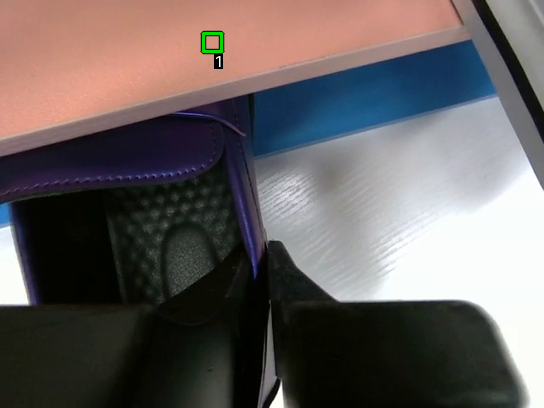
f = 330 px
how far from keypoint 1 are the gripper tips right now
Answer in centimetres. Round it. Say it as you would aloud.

Nine centimetres

